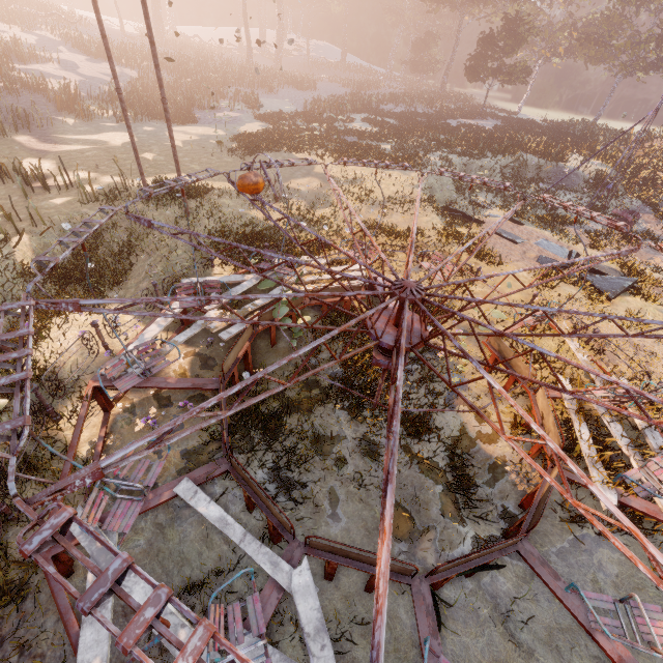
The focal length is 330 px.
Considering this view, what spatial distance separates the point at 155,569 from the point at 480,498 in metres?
6.07

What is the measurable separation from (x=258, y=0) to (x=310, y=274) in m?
89.0

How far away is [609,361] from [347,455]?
27.4 ft

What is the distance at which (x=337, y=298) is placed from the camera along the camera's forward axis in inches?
381

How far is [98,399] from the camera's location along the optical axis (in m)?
7.07

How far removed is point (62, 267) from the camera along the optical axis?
36.3ft

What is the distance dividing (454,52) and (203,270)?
5771 centimetres

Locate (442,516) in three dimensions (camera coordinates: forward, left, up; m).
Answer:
(5.92, -1.99, -3.30)

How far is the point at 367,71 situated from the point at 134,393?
82.3 metres

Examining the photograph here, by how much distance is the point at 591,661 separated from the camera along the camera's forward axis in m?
4.86

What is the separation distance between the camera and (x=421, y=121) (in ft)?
104

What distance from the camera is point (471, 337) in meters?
9.95

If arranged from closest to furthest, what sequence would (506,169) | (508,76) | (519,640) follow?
1. (519,640)
2. (506,169)
3. (508,76)

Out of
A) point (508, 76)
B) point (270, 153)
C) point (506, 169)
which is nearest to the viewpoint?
point (270, 153)

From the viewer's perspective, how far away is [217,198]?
48.4 ft

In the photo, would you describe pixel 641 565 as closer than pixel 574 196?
Yes

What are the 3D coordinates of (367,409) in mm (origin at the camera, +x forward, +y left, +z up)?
(7457, -804, -1759)

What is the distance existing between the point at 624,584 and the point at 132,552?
813 centimetres

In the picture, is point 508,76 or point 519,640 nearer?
point 519,640

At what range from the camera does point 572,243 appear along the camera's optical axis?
1642 centimetres

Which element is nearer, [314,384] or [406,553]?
[406,553]

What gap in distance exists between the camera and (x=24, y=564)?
5.10 meters

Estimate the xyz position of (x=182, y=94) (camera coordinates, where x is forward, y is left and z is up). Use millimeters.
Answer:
(30453, 13656, 21745)
